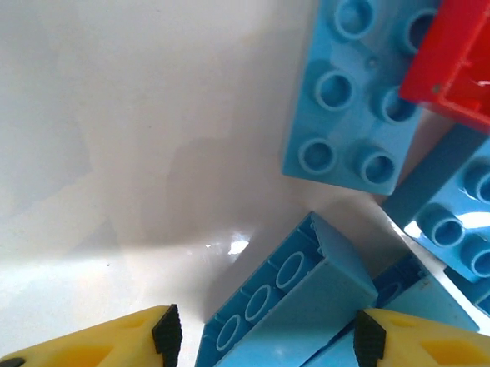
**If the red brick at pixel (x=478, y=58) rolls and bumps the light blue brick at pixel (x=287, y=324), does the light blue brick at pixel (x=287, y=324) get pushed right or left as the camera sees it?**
left

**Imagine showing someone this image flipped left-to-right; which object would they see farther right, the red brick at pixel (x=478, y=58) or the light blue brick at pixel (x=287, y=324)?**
the light blue brick

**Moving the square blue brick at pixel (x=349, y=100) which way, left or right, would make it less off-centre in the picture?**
left

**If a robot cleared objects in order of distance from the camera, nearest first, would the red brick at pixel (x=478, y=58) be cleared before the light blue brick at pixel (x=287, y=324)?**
yes

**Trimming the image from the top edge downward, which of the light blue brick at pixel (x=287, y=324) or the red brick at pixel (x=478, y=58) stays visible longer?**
the light blue brick

